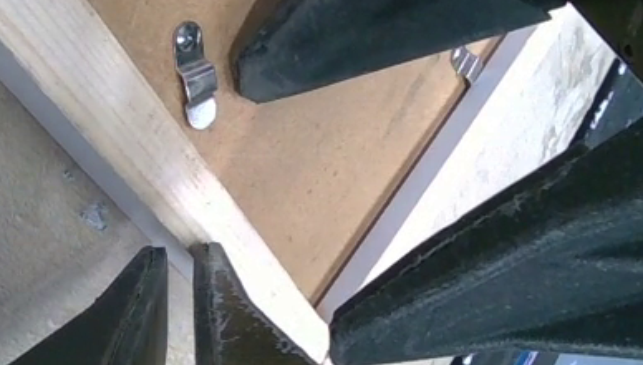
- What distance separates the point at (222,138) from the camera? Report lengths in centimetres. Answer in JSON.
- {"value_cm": 16}
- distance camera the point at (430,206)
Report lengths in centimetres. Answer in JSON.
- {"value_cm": 23}
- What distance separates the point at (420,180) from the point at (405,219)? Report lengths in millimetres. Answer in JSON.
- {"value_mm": 14}
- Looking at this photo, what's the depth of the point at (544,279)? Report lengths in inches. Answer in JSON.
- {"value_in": 4}
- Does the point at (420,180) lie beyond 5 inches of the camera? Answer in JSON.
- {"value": true}
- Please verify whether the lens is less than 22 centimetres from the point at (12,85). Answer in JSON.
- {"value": true}
